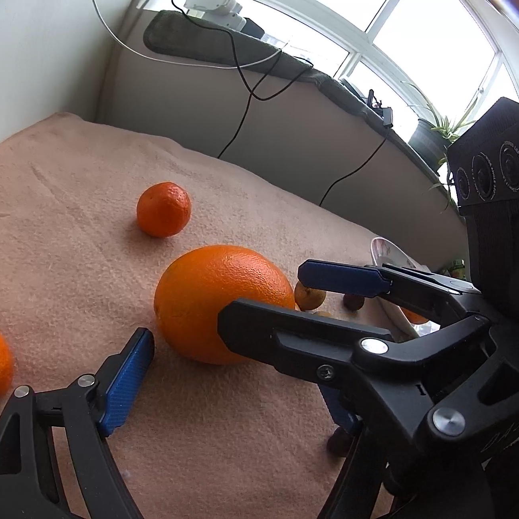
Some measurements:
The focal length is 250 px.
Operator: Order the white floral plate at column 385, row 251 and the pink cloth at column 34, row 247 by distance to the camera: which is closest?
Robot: The pink cloth.
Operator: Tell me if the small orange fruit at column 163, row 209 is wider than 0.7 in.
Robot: Yes.
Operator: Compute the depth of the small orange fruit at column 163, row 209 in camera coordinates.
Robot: ~6.3 in.
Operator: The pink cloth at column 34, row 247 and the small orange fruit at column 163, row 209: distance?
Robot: ~3.7 in.
